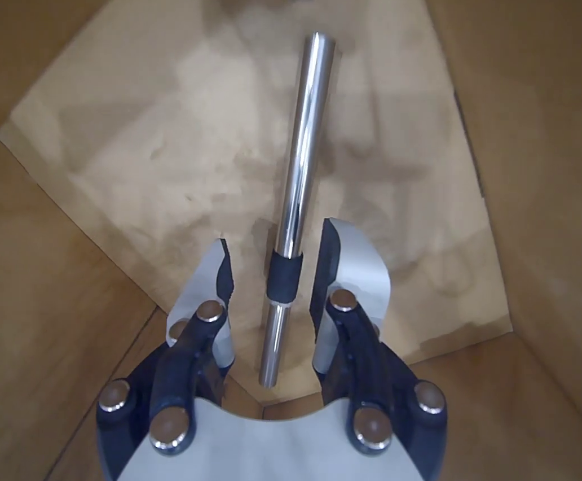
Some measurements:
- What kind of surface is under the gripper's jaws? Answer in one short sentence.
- The surface is light brown cardboard.
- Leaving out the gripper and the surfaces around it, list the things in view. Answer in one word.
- Tube
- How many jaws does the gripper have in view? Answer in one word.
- Two
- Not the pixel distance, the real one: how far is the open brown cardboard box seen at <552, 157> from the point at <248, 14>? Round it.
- roughly 13 cm
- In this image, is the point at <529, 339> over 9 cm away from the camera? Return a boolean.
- true
